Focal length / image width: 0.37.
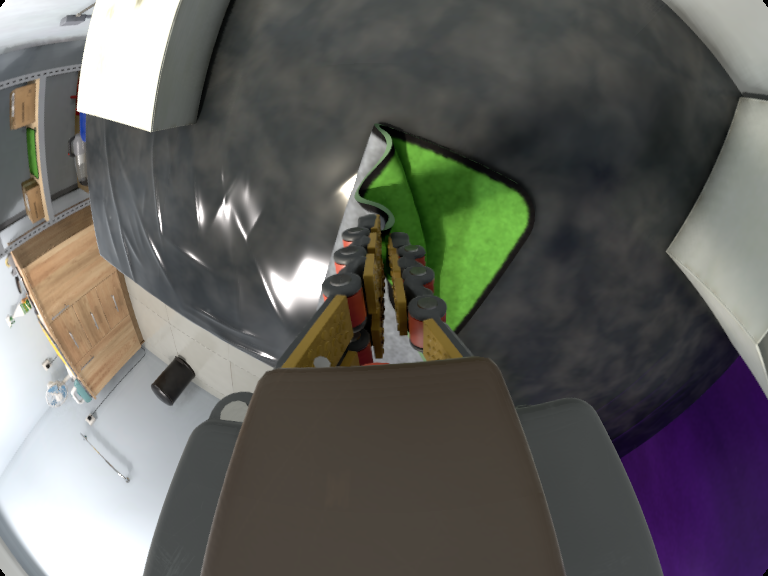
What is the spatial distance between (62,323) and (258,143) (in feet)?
7.32

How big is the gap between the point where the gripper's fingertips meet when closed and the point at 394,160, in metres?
0.08

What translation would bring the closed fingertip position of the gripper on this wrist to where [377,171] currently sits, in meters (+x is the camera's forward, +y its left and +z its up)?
(0.029, 0.006, 0.067)

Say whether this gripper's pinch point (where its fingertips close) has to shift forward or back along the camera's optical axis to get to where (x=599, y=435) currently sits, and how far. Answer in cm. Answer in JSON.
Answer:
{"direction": "back", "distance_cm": 13.0}

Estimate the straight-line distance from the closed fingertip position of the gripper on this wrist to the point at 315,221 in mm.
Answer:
123

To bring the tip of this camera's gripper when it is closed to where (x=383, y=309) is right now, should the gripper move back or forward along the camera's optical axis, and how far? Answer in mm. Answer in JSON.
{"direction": "back", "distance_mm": 20}

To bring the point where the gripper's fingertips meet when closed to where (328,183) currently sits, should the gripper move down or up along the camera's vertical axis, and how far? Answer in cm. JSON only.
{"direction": "up", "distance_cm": 7.5}

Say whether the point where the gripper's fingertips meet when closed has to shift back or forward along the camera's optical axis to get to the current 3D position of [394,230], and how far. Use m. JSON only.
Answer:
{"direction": "forward", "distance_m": 0.048}

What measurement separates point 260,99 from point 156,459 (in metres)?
2.62

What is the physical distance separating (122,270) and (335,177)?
1.650 feet

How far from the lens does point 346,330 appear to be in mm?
98

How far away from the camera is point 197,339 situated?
5.608 feet

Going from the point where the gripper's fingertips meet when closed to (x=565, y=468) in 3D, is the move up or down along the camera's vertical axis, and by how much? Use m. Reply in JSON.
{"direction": "down", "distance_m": 0.048}

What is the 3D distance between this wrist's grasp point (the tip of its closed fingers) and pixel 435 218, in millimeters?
86

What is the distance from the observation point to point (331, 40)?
0.553ft

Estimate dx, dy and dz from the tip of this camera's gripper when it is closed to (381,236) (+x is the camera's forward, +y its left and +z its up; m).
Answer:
(0.004, 0.003, 0.014)

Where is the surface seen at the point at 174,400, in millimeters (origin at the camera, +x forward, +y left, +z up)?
(1772, 1704, -915)

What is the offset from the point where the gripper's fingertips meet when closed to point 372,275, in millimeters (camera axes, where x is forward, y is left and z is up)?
(-62, 5, -13)

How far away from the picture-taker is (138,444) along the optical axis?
147.5 centimetres

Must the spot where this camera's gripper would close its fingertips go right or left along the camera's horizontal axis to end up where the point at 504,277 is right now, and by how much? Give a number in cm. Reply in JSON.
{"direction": "right", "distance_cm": 11.0}
